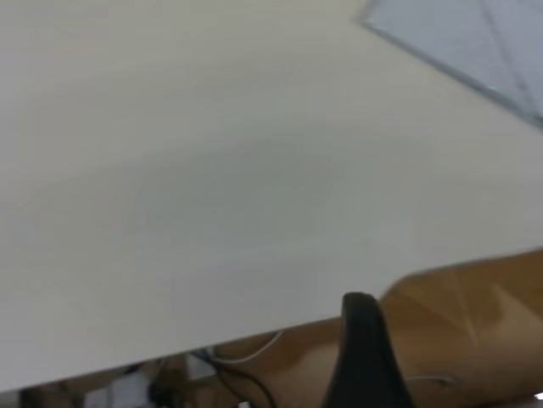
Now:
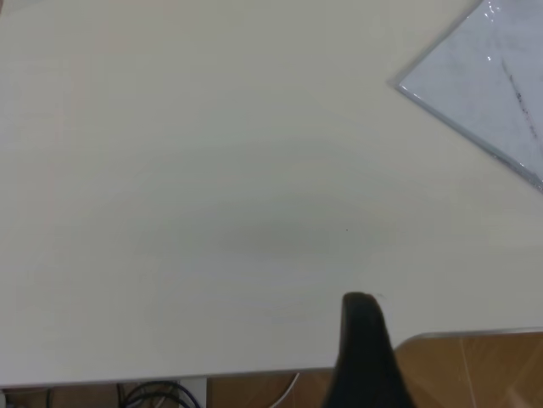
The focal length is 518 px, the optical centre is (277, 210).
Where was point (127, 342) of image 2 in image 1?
[134, 321]
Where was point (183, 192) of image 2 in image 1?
[162, 165]
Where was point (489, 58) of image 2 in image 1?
out of view
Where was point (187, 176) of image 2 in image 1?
[163, 147]
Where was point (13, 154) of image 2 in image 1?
out of view
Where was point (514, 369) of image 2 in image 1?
[499, 268]
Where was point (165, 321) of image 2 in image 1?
[167, 296]
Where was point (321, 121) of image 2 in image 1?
[290, 70]
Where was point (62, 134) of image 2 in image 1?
[27, 120]
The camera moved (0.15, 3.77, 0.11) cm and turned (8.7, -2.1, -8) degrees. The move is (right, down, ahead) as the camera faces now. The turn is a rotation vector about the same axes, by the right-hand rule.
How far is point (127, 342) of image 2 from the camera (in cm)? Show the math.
Match in image 1: (134, 321)
Lens distortion: small
Without the rotation = (134, 321) rotated by (-8.7, 2.1, 8) degrees = (129, 384)
Parallax in y = 384 - 342 = 42 px
Pixels from centre = 384 - 210 = 174 px
Depth = (focal length * move down - pixels from centre * move ahead) / parallax = (518 * 3.77 - 174 * 0.11) / 42 = (1952.86 - 19.14) / 42 = 1933.72 / 42 = 46.0 cm
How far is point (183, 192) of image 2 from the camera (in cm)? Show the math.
Match in image 1: (162, 165)
Lens distortion: small
Without the rotation = (162, 165) rotated by (-8.7, 2.1, 8) degrees = (184, 230)
Parallax in y = 230 - 192 = 38 px
Pixels from centre = 230 - 210 = 20 px
Depth = (focal length * move down - pixels from centre * move ahead) / parallax = (518 * 3.77 - 20 * 0.11) / 38 = (1952.86 - 2.2) / 38 = 1950.66 / 38 = 51.3 cm
